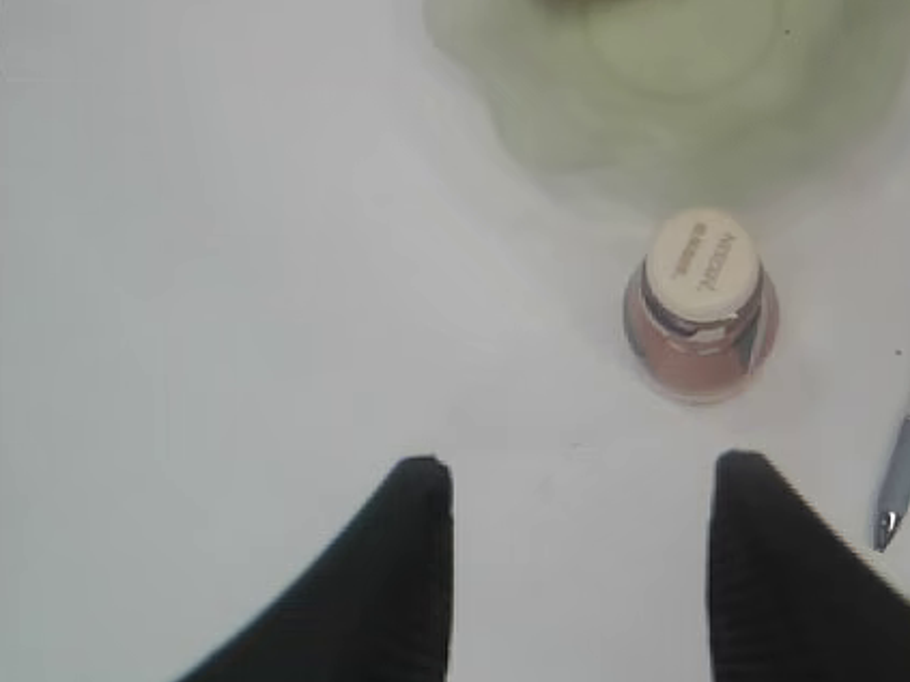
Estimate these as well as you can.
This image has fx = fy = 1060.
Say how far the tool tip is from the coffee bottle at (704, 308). 183 mm
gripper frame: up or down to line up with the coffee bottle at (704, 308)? down
